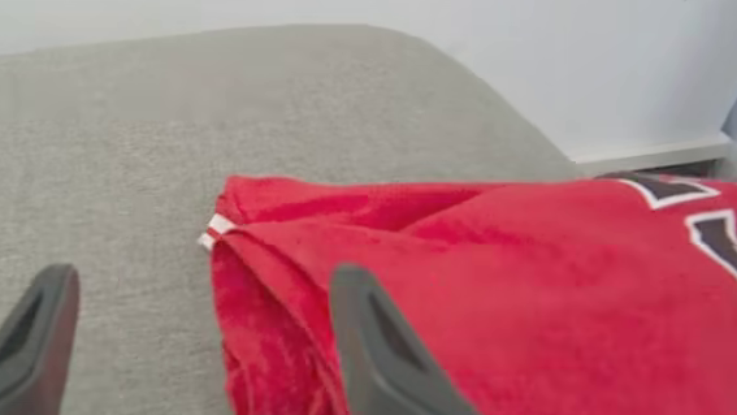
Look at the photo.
* **the point at <506, 154> depth from viewpoint:** 340 millimeters.
* **farther one between the point at <26, 129> and the garment at <605, 334>:** The point at <26, 129>.
